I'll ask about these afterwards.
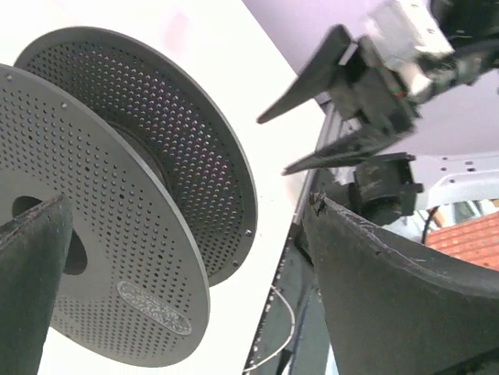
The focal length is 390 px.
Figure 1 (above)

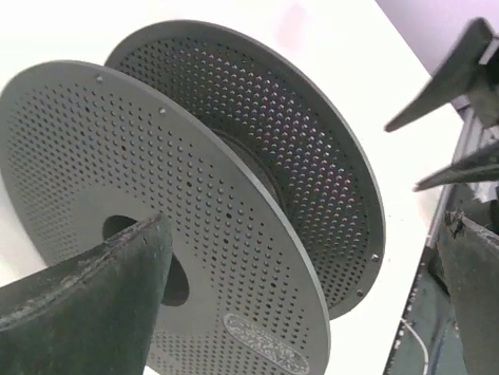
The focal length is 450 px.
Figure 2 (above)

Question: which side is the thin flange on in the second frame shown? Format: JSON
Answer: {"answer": "left"}

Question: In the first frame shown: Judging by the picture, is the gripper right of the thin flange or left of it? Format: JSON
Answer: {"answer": "right"}

